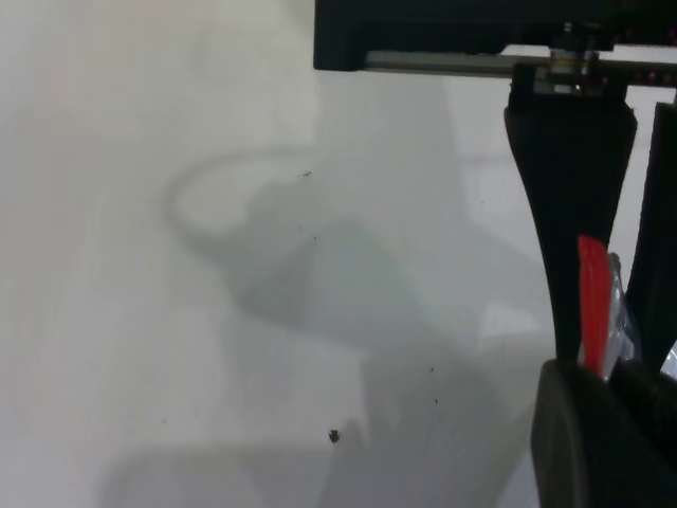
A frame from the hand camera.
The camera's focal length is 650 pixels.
Give me the range from the camera to the spot at x=166, y=474. Reply in plain English. The z-distance from the camera to the spot at x=166, y=474 is 9.3 in.
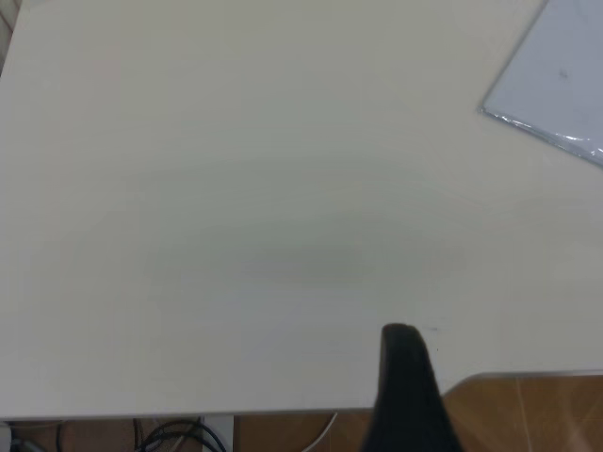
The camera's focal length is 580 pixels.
Give me the range from the camera to the bag at x=556, y=80. Reply in plain English. The z-distance from the camera to the bag at x=556, y=80 is 22.8 in.
